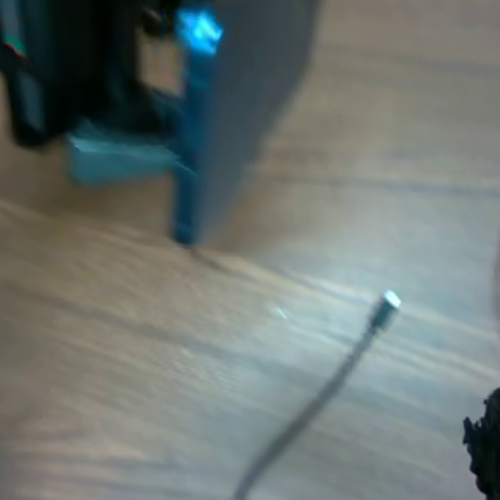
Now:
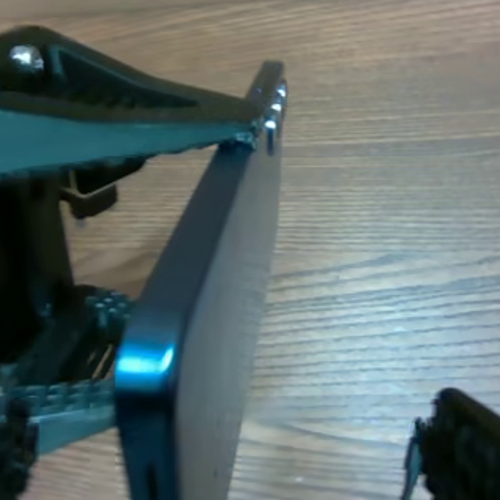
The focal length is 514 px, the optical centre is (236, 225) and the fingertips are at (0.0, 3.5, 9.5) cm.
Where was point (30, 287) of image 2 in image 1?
[109, 72]
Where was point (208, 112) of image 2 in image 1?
out of view
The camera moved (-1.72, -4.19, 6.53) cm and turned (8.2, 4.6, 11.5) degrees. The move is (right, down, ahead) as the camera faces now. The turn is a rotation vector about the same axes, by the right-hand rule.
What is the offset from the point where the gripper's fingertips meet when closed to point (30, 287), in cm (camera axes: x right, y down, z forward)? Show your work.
Same point in image 1: (109, 72)
Lens distortion: small
Without the rotation = (109, 72) rotated by (-8.2, -4.6, -11.5) degrees = (48, 178)
Parallax in y = 178 - 287 = -109 px
Pixels from centre = 178 - 225 = -47 px
Depth = (focal length * move down - pixels from centre * move ahead) / parallax = (514 * (-4.19) - (-47) * 6.53) / (-109) = (-2153.66 - (-306.91)) / (-109) = -1846.75 / (-109) = 16.9 cm
Right of the camera = (x - centre x) * depth / focal length = (30 - 236) * 16.9 / 514 = -6.8 cm
Down from the camera = (y - centre y) * depth / focal length = (287 - 225) * 16.9 / 514 = 2.0 cm
From the fingertips = (right, down, depth) - fingertips = (-6.8, 2.0, 16.9) - (0.0, 3.5, 9.5) = (-6.8, -1.5, 7.4) cm
Is that point where the fingertips would close? no
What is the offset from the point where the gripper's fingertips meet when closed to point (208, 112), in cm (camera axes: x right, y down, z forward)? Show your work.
Same point in image 1: out of view, so can't triangulate
Depth by eye: about 11.9 cm
Right of the camera = (x - centre x) * depth / focal length = (208 - 236) * 11.9 / 514 = -0.6 cm
Down from the camera = (y - centre y) * depth / focal length = (112 - 225) * 11.9 / 514 = -2.6 cm
From the fingertips = (right, down, depth) - fingertips = (-0.6, -2.6, 11.9) - (0.0, 3.5, 9.5) = (-0.6, -6.1, 2.4) cm
Is that point where the fingertips would close? no
